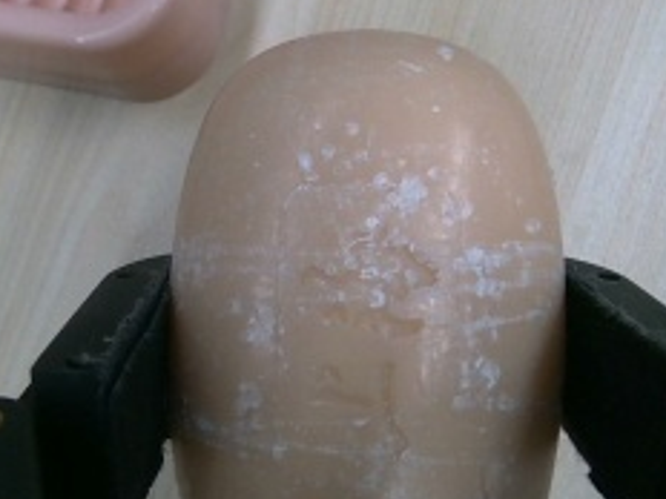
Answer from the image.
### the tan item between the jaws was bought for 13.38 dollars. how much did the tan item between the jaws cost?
13.38 dollars

### Which sits further from the lens, the spot at pixel x=644, y=176 or the peach soap bar at x=368, y=311?
spot at pixel x=644, y=176

### What distance separates the spot at pixel x=47, y=176 from the camera (centimetres)?
15.9

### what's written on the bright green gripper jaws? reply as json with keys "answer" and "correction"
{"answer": null, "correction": "the gripper jaws are black, not bright green, and no writing is visible on them"}

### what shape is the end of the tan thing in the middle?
rounded, like a blunt oval

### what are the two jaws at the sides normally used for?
gripping and holding things

